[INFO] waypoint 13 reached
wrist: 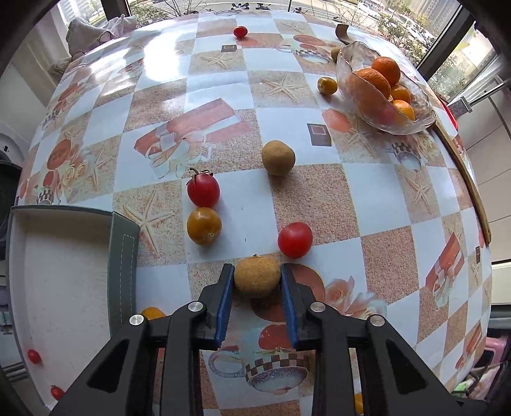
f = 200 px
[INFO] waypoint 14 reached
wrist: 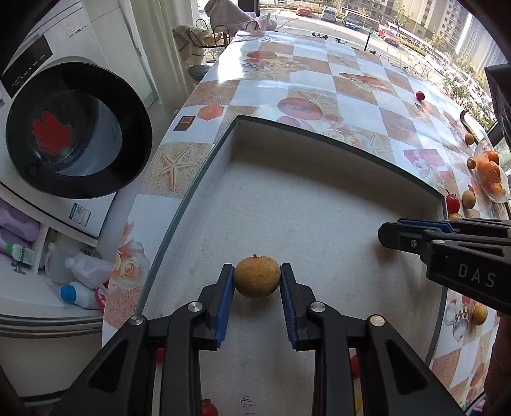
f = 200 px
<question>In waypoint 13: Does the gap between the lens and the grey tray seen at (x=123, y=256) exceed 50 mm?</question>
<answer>Yes.</answer>
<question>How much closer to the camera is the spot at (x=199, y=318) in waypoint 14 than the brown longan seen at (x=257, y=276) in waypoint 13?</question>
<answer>34 mm.</answer>
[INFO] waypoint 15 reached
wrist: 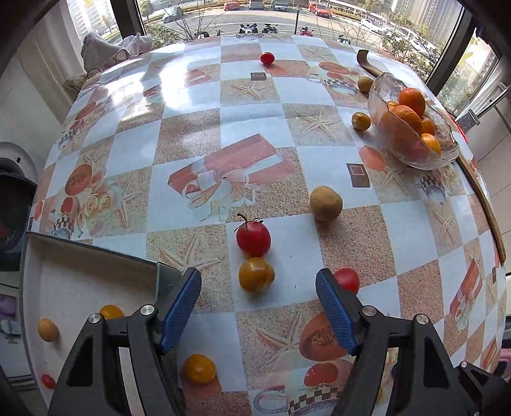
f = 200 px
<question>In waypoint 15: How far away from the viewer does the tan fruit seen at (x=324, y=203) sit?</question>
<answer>127 mm.</answer>
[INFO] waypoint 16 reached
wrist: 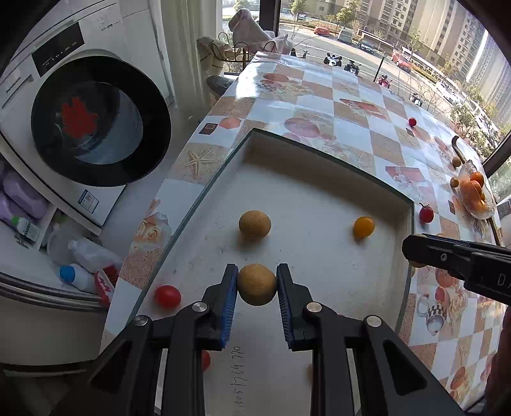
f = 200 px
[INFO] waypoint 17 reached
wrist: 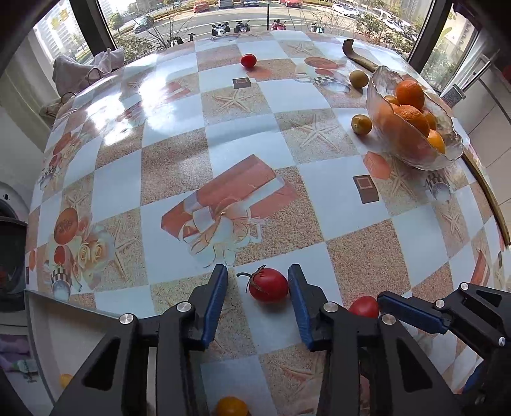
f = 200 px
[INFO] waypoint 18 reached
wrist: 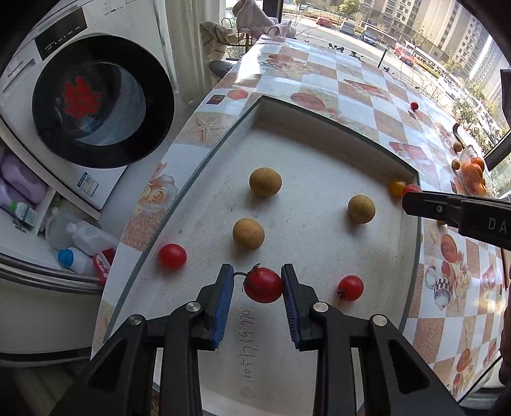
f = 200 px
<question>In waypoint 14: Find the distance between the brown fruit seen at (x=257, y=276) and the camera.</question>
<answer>105 mm.</answer>
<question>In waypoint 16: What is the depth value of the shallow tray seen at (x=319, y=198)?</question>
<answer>205 mm.</answer>
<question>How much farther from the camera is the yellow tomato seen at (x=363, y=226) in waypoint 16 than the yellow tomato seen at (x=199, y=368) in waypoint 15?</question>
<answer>84 mm.</answer>
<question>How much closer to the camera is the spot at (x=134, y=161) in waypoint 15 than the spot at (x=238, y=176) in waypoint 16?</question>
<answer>54 mm.</answer>
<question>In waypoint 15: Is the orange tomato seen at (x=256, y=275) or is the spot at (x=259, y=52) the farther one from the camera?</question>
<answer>The spot at (x=259, y=52).</answer>
